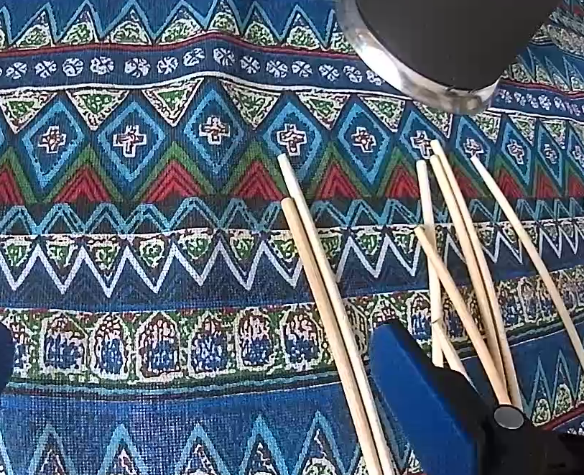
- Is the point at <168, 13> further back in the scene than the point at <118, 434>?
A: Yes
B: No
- A
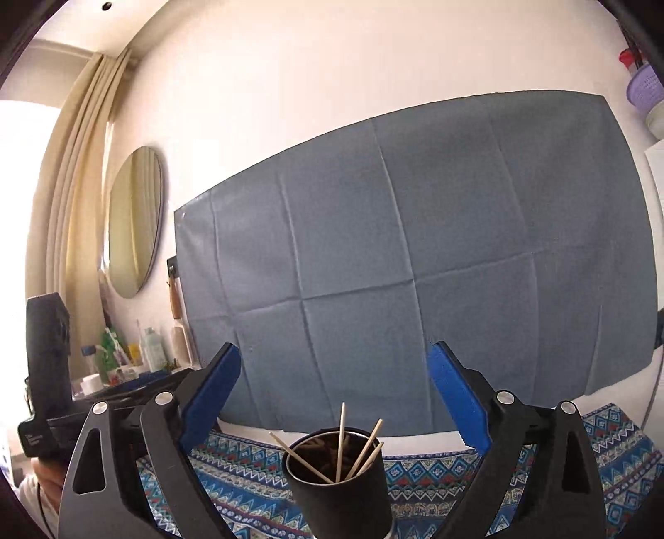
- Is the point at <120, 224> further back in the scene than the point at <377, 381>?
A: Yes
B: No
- A
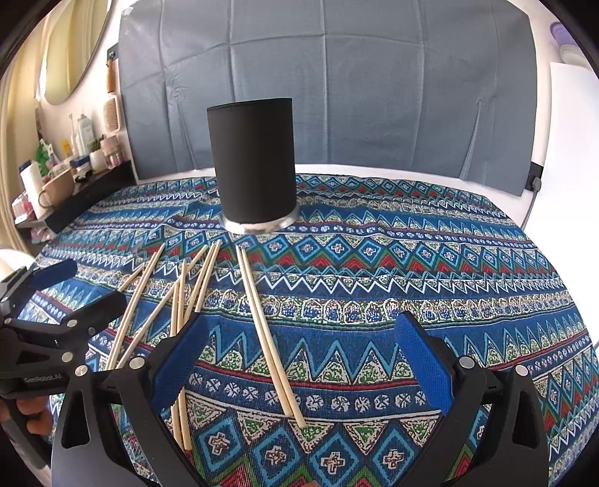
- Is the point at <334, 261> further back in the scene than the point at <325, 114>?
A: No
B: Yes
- A
